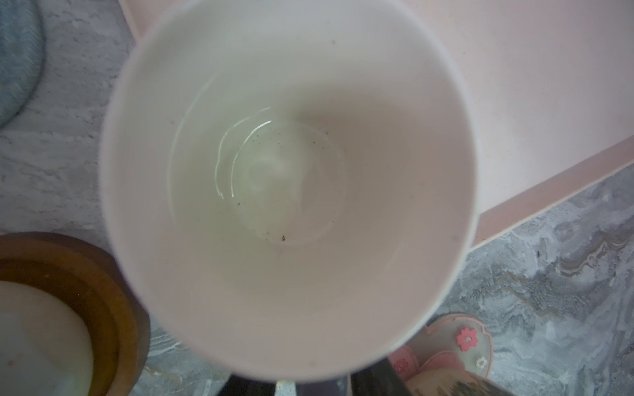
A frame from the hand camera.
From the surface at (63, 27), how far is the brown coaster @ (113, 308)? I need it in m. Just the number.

0.137

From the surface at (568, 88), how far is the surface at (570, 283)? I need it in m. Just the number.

0.146

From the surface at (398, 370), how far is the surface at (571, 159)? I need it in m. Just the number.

0.202

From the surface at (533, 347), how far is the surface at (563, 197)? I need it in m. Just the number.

0.115

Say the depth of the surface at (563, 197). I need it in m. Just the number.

0.160

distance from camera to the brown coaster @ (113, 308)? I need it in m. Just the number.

0.114

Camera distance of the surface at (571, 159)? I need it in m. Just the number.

0.175

